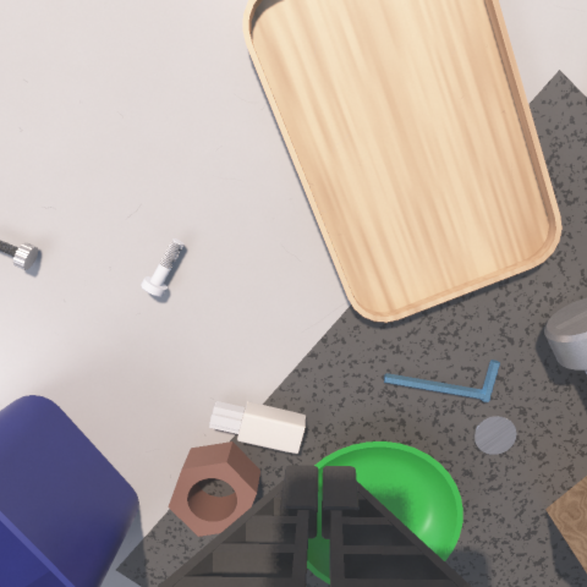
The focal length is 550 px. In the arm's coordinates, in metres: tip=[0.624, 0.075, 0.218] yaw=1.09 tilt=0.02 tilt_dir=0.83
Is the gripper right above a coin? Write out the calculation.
Coin: pixel (494, 434)
Spot straight below the gripper: (318, 341)
Offset right in the picture ≈ 0.093 m
Offset up in the picture ≈ -0.049 m
Picture right, in the arm's axes = (cos(yaw), sin(yaw)) = (cos(1.09), sin(1.09)) = (0.462, 0.887)
Picture up, in the arm's axes = (-sin(yaw), cos(yaw)) = (-0.887, 0.462)
Move = offset right × picture right + offset up × picture up = 0.093 × (0.462, 0.887) + (-0.049) × (-0.887, 0.462) = (0.086, 0.060) m
Target = tip + move = (0.624, 0.075) + (0.086, 0.060) = (0.710, 0.135) m
Length of the move = √(0.086² + 0.060²) = 0.105 m
Lined up (within 0.02 m)? 0.105 ≥ 0.02, so no
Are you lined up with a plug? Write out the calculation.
Plug: pixel (261, 424)
Spot straight below the gripper: (318, 341)
Offset right in the picture ≈ -0.027 m
Offset up in the picture ≈ -0.039 m
Picture right, in the arm's axes = (cos(yaw), sin(yaw)) = (cos(1.09), sin(1.09)) = (0.462, 0.887)
Picture up, in the arm's axes = (-sin(yaw), cos(yaw)) = (-0.887, 0.462)
Move = offset right × picture right + offset up × picture up = -0.027 × (0.462, 0.887) + (-0.039) × (-0.887, 0.462) = (0.022, -0.042) m
Target = tip + move = (0.624, 0.075) + (0.022, -0.042) = (0.646, 0.033) m
Length of the move = √(0.022² + (-0.042)²) = 0.047 m
Lined up (within 0.02 m)? 0.047 ≥ 0.02, so no
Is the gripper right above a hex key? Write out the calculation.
Hex key: pixel (450, 388)
Spot straight below the gripper: (318, 341)
Offset right in the picture ≈ 0.067 m
Offset up in the picture ≈ -0.023 m
Picture right, in the arm's axes = (cos(yaw), sin(yaw)) = (cos(1.09), sin(1.09)) = (0.462, 0.887)
Picture up, in the arm's axes = (-sin(yaw), cos(yaw)) = (-0.887, 0.462)
Move = offset right × picture right + offset up × picture up = 0.067 × (0.462, 0.887) + (-0.023) × (-0.887, 0.462) = (0.051, 0.049) m
Target = tip + move = (0.624, 0.075) + (0.051, 0.049) = (0.675, 0.124) m
Length of the move = √(0.051² + 0.049²) = 0.071 m
Lined up (within 0.02 m)? 0.071 ≥ 0.02, so no
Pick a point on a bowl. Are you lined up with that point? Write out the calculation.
Bowl: pixel (400, 492)
Spot straight below the gripper: (318, 341)
Offset right in the picture ≈ 0.045 m
Offset up in the picture ≈ -0.082 m
Picture right, in the arm's axes = (cos(yaw), sin(yaw)) = (cos(1.09), sin(1.09)) = (0.462, 0.887)
Picture up, in the arm's axes = (-sin(yaw), cos(yaw)) = (-0.887, 0.462)
Move = offset right × picture right + offset up × picture up = 0.045 × (0.462, 0.887) + (-0.082) × (-0.887, 0.462) = (0.094, 0.002) m
Target = tip + move = (0.624, 0.075) + (0.094, 0.002) = (0.718, 0.077) m
Length of the move = √(0.094² + 0.002²) = 0.094 m
Lined up (within 0.02 m)? 0.094 ≥ 0.02, so no
